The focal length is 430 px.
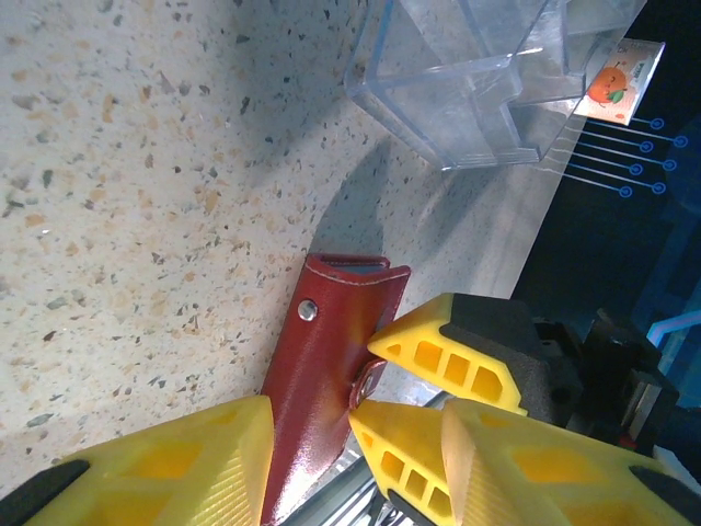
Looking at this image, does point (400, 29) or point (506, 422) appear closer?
point (506, 422)

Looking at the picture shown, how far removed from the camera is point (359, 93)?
136 mm

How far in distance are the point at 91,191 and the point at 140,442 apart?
0.046 m

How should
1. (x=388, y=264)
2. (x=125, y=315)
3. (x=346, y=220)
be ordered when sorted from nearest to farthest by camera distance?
(x=125, y=315), (x=346, y=220), (x=388, y=264)

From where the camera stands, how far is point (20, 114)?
0.218 feet

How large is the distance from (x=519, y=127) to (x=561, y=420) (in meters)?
0.109

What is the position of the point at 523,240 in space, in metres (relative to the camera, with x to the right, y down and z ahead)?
(0.226, -0.029, 0.557)

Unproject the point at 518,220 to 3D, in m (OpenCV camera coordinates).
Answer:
(0.190, -0.047, 0.479)

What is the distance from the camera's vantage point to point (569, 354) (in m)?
0.167

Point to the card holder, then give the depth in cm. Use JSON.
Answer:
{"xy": [324, 362], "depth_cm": 14.9}

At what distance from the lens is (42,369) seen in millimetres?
85

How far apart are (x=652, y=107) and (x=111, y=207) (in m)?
0.809

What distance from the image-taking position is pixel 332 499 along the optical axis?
0.294m

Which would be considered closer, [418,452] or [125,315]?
[125,315]

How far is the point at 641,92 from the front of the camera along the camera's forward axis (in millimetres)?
384

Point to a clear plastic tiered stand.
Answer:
[471,87]

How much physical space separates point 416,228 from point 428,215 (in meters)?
0.012

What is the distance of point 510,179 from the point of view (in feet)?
1.202

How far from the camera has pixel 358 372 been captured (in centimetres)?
17.7
